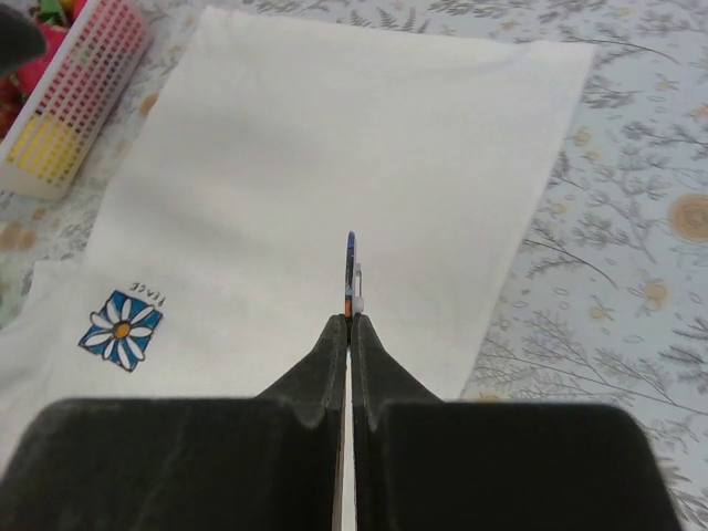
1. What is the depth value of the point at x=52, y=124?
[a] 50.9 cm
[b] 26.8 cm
[a]
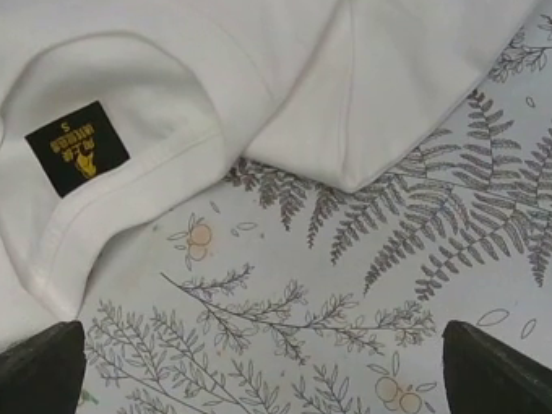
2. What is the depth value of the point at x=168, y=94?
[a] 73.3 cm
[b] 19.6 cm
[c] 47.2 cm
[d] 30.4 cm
[d]
